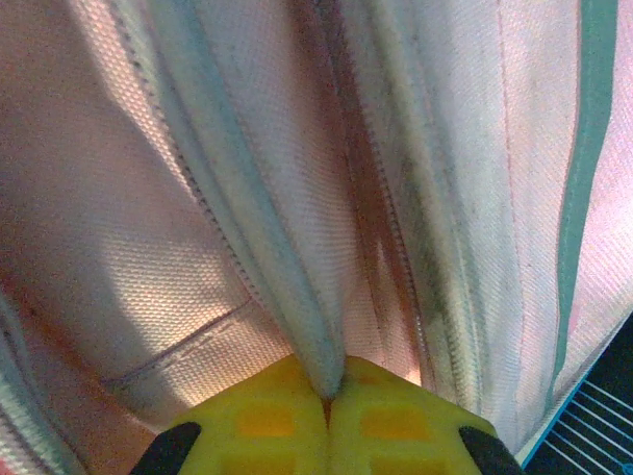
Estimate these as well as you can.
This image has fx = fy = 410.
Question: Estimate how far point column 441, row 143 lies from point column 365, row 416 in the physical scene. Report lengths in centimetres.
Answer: 5.6 cm

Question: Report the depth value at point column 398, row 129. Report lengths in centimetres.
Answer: 8.1 cm

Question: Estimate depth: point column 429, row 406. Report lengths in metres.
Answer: 0.068 m

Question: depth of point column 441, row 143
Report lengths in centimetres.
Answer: 8.5 cm

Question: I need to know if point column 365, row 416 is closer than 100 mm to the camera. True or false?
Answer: true

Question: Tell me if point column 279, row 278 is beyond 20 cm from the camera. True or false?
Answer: false

